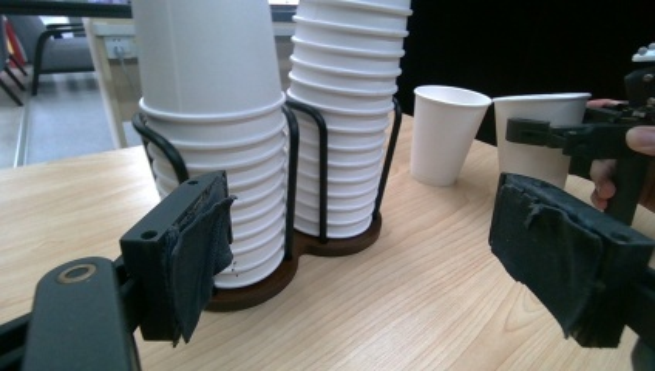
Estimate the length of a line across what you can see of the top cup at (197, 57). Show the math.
Actual size ≈ 7.2 cm
Edges: (139, 57), (275, 57)
Size in the image = 275 − 139 = 136 px
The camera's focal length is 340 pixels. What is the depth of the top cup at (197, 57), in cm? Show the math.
Depth = focal length × actual size / size in the image = 340 × 7.2 / 136 = 18.0 cm
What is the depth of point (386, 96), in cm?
25.3
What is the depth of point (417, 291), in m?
0.266
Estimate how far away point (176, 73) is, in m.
0.168
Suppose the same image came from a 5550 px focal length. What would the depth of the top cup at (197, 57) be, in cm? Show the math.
Depth = focal length × actual size / size in the image = 5550 × 7.2 / 136 = 293.8 cm
